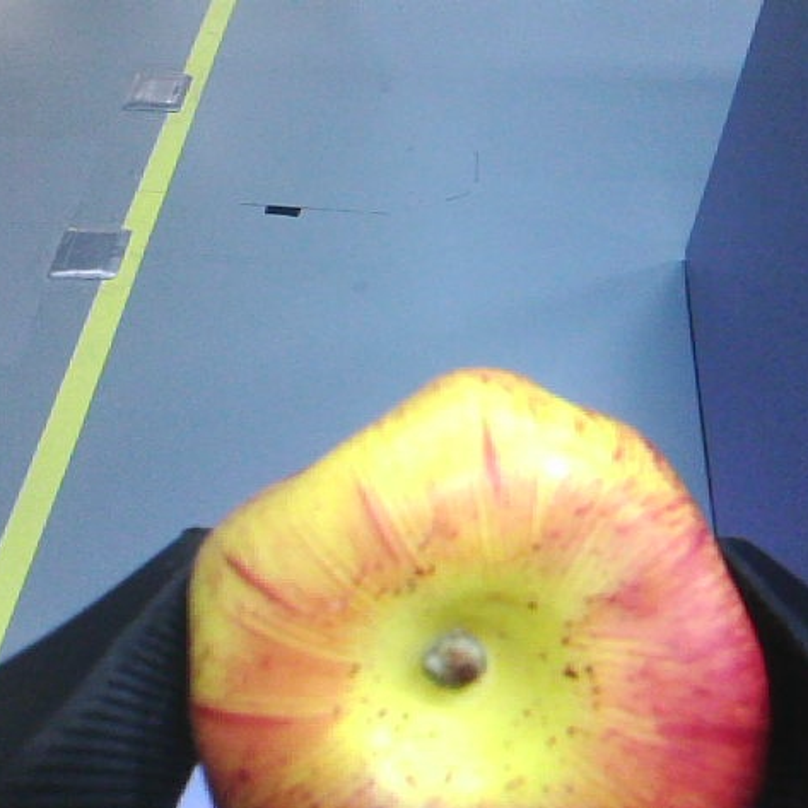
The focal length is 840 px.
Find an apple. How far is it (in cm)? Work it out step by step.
Position in the image: (479, 615)
Endpoints: (190, 594), (737, 594)
Size in the image = 737 - 190 = 547 px
Physical size ≈ 6.6 cm
Depth = focal length × physical size / size in the image = 840 × 6.6 / 547 = 10.1 cm
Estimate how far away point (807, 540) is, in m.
0.859
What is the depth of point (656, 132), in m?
1.653
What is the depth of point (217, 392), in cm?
132.3
